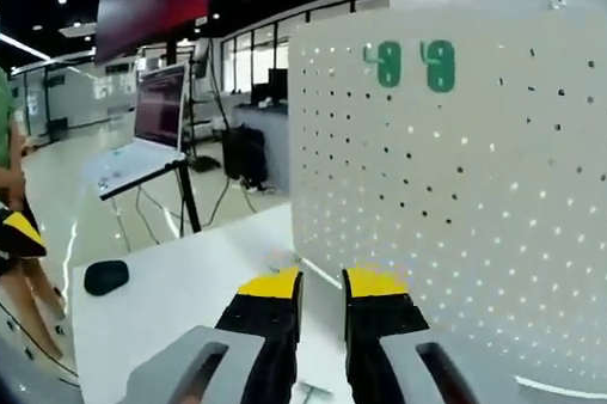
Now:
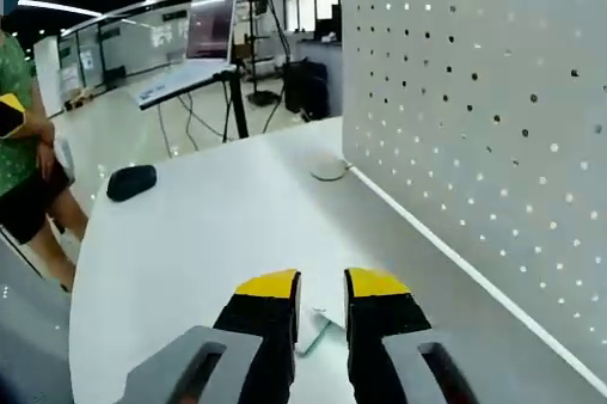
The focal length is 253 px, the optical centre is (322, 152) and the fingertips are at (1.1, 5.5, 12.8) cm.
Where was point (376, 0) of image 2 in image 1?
[321, 112]
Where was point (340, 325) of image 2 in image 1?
[323, 388]
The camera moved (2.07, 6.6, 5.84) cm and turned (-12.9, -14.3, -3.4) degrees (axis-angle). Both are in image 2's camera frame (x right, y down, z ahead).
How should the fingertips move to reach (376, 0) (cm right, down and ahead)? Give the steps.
In image 1: (321, 112)
Lens distortion: too large to triangulate
Depth by eye ≈ 22.8 cm
Right of the camera ≈ 5.8 cm
Down from the camera ≈ -16.0 cm
Offset = (right, down, depth) - fingertips = (5.8, -16.0, 22.8) - (1.1, 5.5, 12.8) = (4.7, -21.5, 10.0) cm
Is that point where the fingertips would close? no
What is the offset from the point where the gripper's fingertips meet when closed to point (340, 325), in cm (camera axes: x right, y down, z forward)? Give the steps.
In image 1: (323, 388)
Lens distortion: too large to triangulate
Depth by eye ≈ 17.0 cm
Right of the camera ≈ 1.5 cm
Down from the camera ≈ 14.1 cm
Offset = (right, down, depth) - fingertips = (1.5, 14.1, 17.0) - (1.1, 5.5, 12.8) = (0.4, 8.6, 4.2) cm
Is that point where the fingertips would close? no
